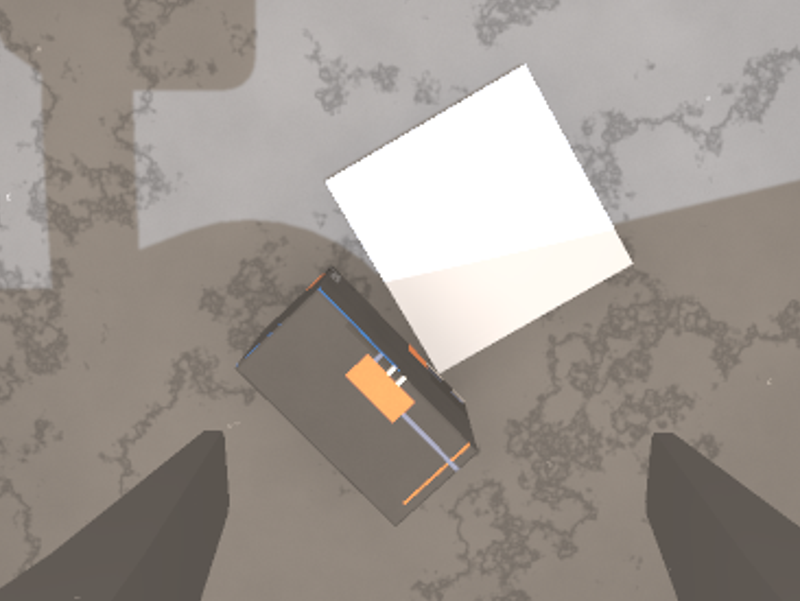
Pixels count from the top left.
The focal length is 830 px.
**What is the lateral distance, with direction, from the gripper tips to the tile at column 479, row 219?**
Right: 1.8 cm

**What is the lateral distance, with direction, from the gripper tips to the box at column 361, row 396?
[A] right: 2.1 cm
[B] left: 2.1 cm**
B

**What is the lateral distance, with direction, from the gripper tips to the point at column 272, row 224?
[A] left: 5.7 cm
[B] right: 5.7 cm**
A

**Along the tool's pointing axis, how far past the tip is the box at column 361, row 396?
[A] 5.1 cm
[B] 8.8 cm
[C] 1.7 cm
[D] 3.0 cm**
B

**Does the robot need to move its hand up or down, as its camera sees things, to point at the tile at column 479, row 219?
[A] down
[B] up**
B

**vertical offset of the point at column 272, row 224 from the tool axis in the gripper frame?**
Up: 1.1 cm

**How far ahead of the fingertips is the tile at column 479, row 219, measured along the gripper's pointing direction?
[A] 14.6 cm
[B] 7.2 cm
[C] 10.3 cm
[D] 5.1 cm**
A

